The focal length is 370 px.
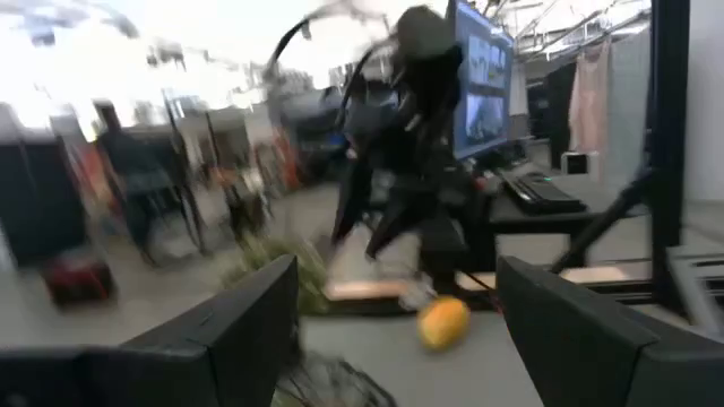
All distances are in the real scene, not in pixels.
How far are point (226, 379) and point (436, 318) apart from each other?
1.845ft

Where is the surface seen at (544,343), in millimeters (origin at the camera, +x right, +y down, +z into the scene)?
(40, 31, 82)

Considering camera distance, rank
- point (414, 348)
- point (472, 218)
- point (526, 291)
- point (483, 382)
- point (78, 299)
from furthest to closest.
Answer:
point (78, 299)
point (414, 348)
point (483, 382)
point (472, 218)
point (526, 291)

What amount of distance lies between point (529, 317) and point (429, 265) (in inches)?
23.27

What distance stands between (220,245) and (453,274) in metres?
3.950

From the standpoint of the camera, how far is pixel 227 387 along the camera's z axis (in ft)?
0.209

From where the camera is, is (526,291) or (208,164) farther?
(208,164)

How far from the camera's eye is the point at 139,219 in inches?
149.41

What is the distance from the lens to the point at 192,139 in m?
3.998

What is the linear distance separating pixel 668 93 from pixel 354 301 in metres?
0.626

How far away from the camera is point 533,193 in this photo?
42.88 inches

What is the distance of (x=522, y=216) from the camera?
1023 mm

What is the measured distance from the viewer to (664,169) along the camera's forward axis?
0.554m

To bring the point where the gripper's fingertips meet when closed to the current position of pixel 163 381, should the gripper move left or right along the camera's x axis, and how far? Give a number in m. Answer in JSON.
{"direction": "left", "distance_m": 0.036}

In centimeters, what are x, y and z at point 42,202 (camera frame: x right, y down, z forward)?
(-303.8, -3.8, 341.1)

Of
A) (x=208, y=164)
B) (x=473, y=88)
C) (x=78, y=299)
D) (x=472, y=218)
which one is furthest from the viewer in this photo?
(x=208, y=164)

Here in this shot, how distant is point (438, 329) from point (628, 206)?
36.5cm

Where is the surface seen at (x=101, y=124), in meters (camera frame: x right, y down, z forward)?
(-2.628, -0.817, 3.611)

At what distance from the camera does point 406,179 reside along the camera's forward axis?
35.5cm

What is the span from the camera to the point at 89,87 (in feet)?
11.719

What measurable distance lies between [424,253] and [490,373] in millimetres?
218

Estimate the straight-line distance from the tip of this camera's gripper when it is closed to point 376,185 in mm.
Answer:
274

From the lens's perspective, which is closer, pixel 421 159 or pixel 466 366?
pixel 421 159

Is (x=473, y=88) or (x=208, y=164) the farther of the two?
(x=208, y=164)

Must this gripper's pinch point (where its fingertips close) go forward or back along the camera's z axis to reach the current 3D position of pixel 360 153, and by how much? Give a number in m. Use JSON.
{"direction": "forward", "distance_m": 0.257}

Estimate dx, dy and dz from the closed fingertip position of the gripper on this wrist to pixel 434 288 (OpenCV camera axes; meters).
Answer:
(0.123, 0.137, 0.588)

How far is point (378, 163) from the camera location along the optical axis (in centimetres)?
36.8
